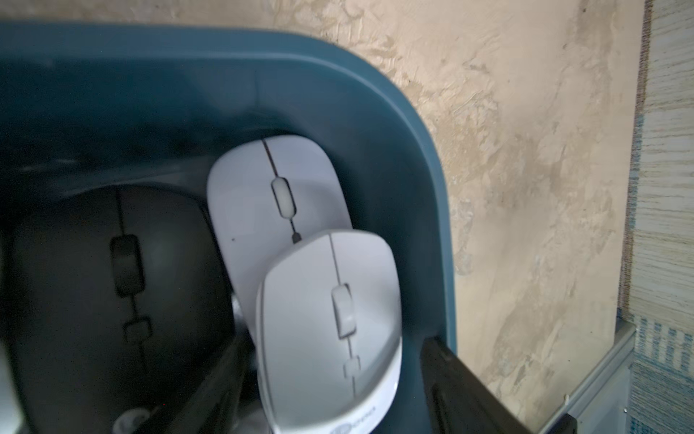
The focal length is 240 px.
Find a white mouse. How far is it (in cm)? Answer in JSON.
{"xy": [275, 199], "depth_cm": 9.0}
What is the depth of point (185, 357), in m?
0.076
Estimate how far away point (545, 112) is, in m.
0.201
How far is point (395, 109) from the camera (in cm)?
6.1
